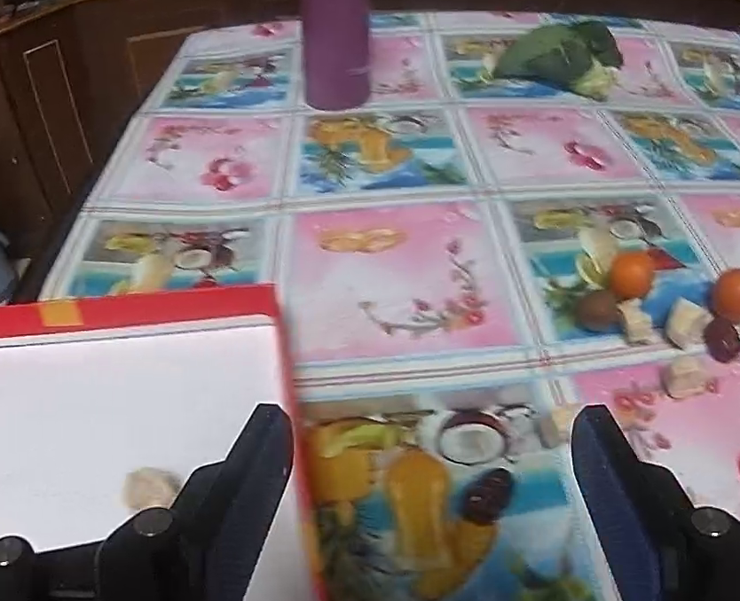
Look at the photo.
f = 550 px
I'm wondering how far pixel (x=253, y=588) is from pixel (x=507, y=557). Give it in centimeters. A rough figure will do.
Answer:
Approx. 10 centimeters.
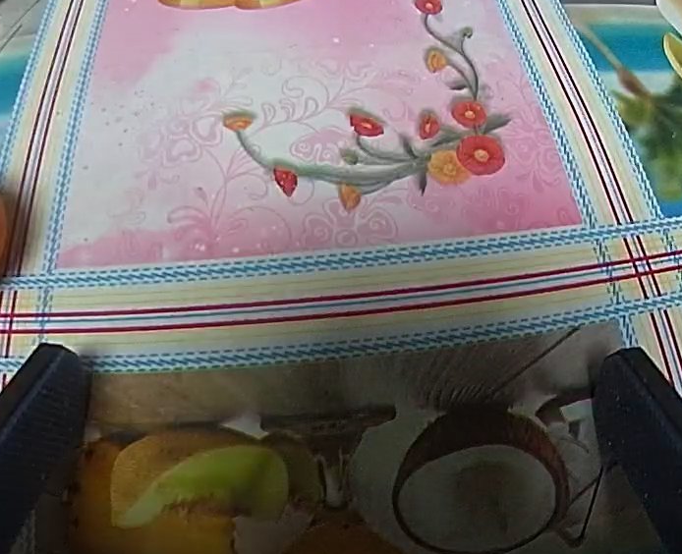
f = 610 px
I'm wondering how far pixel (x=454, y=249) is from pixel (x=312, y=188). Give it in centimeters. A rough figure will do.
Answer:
Approx. 4 centimeters.
